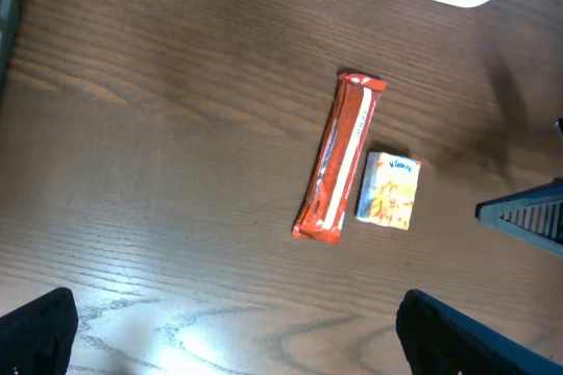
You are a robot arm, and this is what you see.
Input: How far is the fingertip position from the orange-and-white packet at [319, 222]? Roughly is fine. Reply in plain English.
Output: Estimated at 27 cm.
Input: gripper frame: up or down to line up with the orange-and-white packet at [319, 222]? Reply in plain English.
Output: Go down.
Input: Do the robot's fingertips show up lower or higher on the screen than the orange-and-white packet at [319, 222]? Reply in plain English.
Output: In the 2D image, the robot's fingertips appear lower than the orange-and-white packet at [319, 222].
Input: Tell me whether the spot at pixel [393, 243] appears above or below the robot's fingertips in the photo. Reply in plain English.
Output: The spot at pixel [393, 243] appears above the robot's fingertips in the photo.
